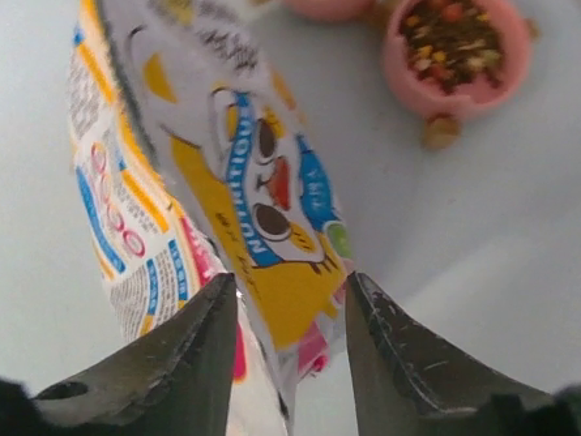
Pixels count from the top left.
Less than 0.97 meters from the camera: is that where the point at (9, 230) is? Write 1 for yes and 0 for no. 1
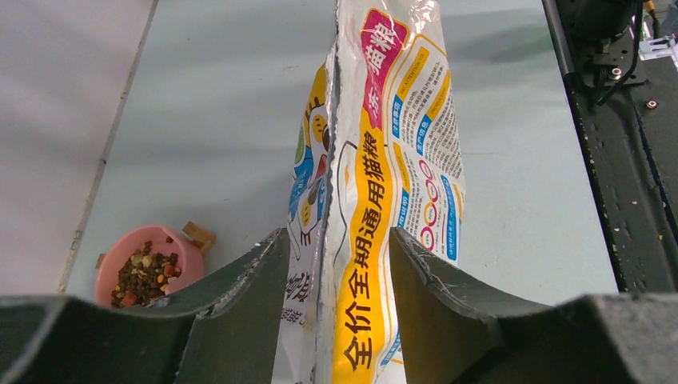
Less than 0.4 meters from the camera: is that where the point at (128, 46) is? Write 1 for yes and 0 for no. 0
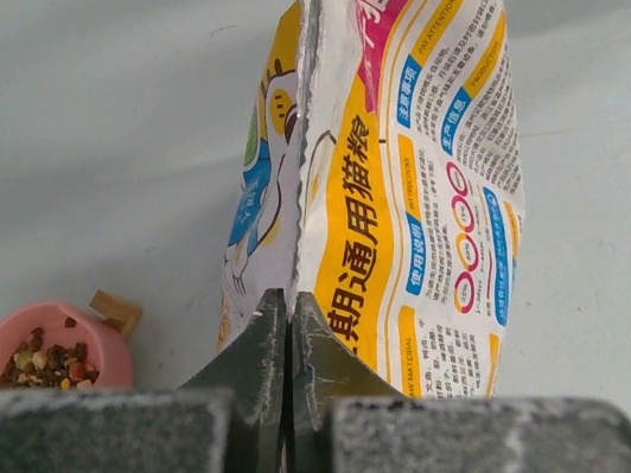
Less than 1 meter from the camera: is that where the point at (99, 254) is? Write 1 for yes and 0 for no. 1
